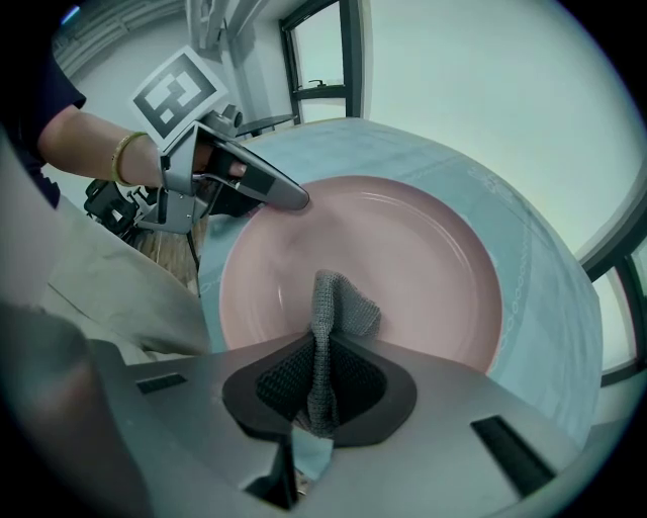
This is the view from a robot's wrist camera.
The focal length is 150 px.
range to the grey knitted cloth at pixel <339, 313> (meters): 0.12
range to the point at <281, 192> (meters): 0.14
range to the point at <206, 322> (meters): 0.12
range to the point at <281, 150> (meters): 0.37
range to the point at <367, 169> (meters): 0.27
range to the point at <202, 296> (meters): 0.14
camera range to the point at <336, 187> (meters): 0.19
